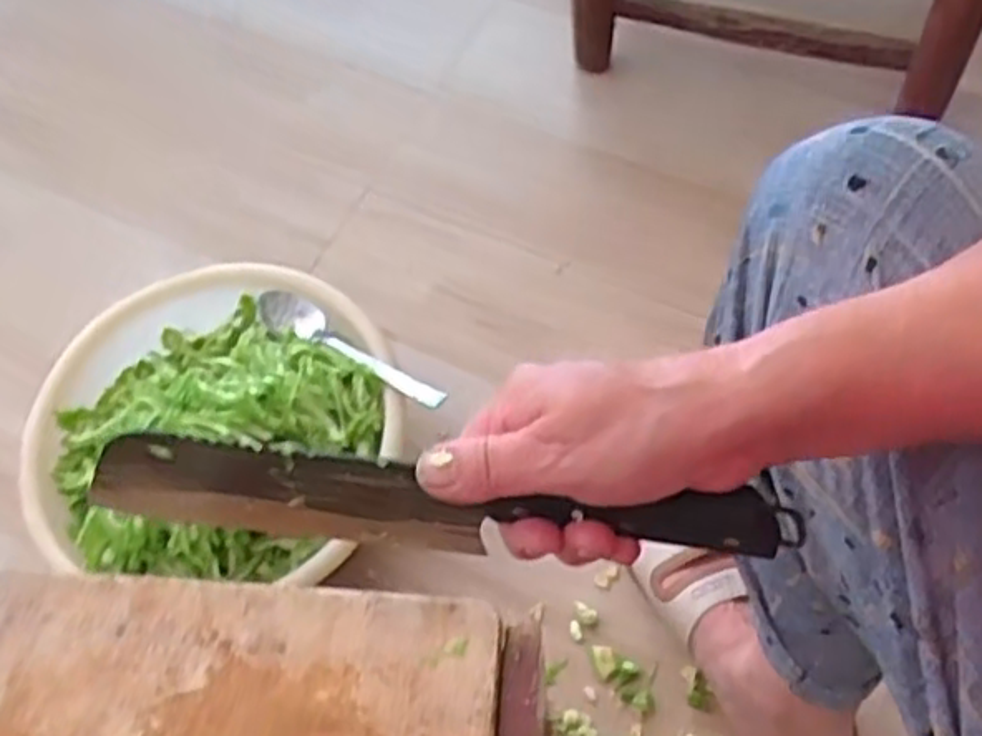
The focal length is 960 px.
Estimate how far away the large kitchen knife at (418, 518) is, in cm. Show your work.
Edge pixels: (94, 473), (803, 536)
Physical size across the line of sight ≈ 28.1 cm
Size in the image = sqrt((803 - 94)^2 + (536 - 473)^2) = 712 px
Depth = focal length * physical size / size in the image = 960 * 28.1 / 712 = 37.9 cm
